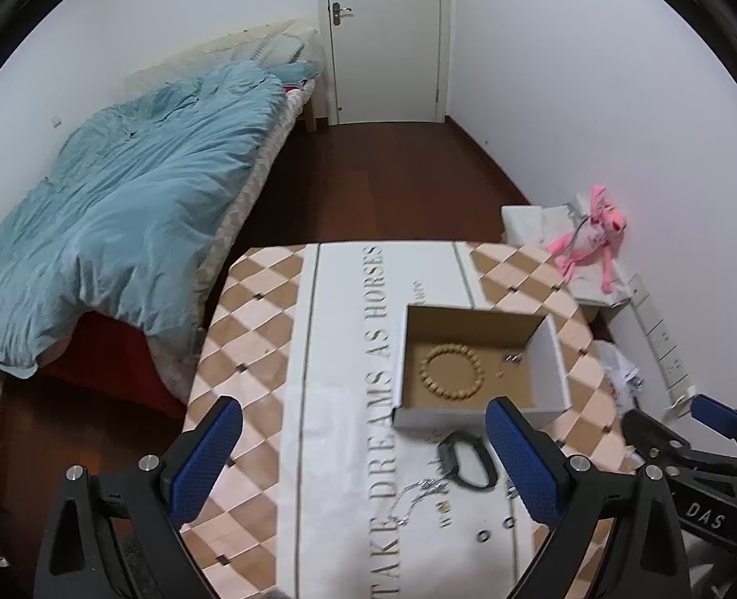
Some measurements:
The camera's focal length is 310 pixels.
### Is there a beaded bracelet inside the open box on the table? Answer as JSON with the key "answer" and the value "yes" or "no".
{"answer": "yes"}

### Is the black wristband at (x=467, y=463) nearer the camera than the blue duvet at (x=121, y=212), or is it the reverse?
black wristband

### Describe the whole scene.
This is a narrow bedroom with white walls, a dark wooden floor and a closed white door at the far end. A bed with blue covers is on the left, and a pink soft toy sits by the right wall. In front is a table with a checked pattern and printed words, holding an open box and some small jewelry, with the gripper's jaws at the bottom of the view.

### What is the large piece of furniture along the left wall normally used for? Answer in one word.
Sleeping

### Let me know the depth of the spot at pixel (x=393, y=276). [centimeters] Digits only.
45.8

